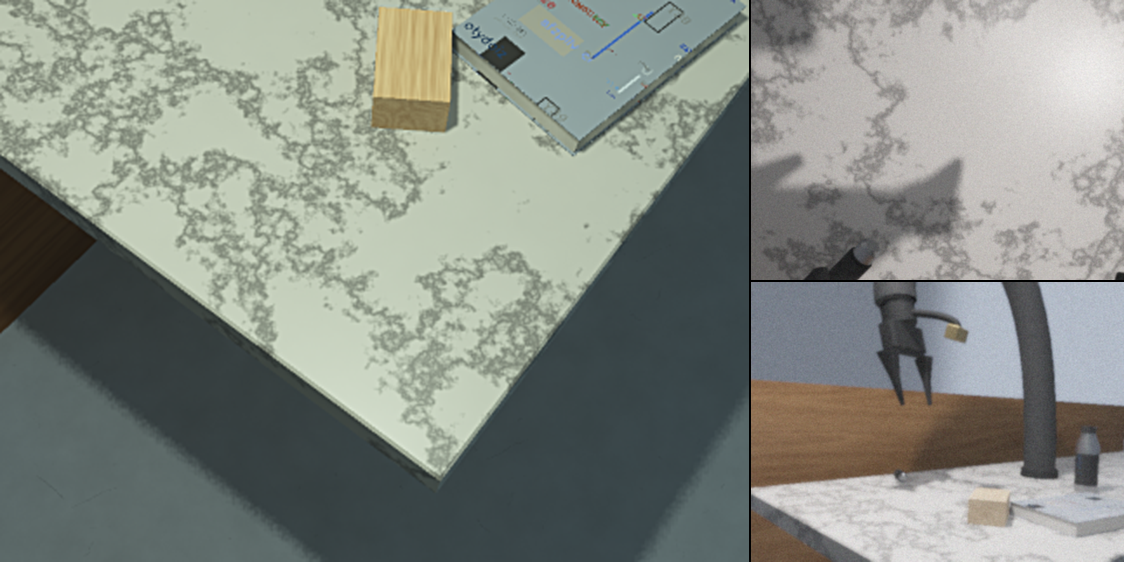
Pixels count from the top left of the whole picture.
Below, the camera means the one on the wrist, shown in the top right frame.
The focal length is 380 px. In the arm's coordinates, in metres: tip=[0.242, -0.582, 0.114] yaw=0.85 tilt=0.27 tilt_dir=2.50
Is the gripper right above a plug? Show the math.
Plug: pixel (852, 268)
Going straight down, the gripper lands at: (977, 154)
Gap right in the image ≈ -0.089 m
Gap up in the image ≈ -0.082 m
Image right, in the arm's axes = (cos(yaw), sin(yaw)) = (cos(0.85), sin(0.85)) = (0.660, 0.751)
Image up, in the arm's axes = (-sin(yaw), cos(yaw)) = (-0.751, 0.660)
Move = gap right × image right + gap up × image up = -0.089 × (0.660, 0.751) + (-0.082) × (-0.751, 0.660) = (0.003, -0.121) m
Goal = tip + move = (0.242, -0.582) + (0.003, -0.121) = (0.245, -0.703) m
Distance to move = √(0.003² + (-0.121)²) = 0.121 m
Lined up (within 0.02 m)? 0.121 ≥ 0.02, so no
